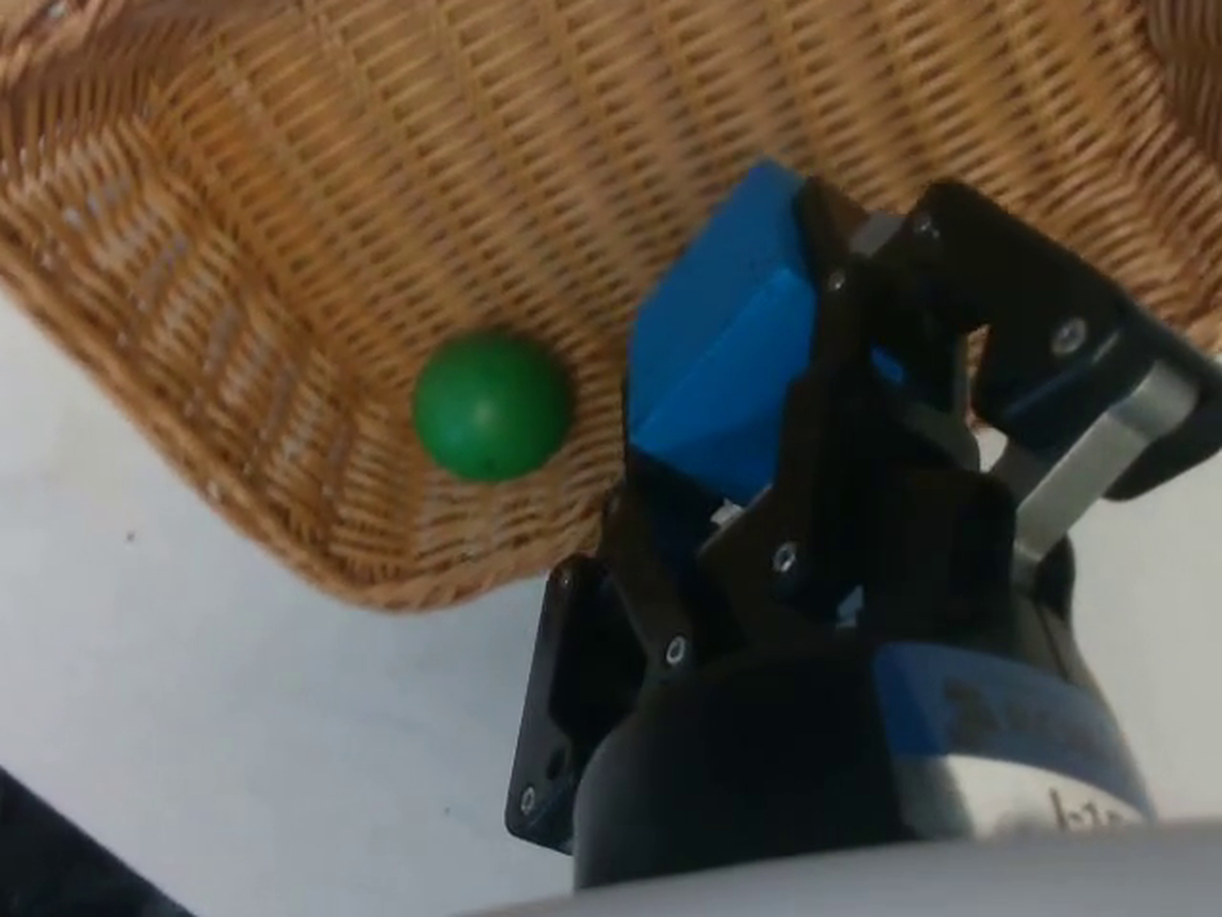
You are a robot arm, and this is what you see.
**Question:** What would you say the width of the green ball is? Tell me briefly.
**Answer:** The physical width of the green ball comes out to 44 millimetres.

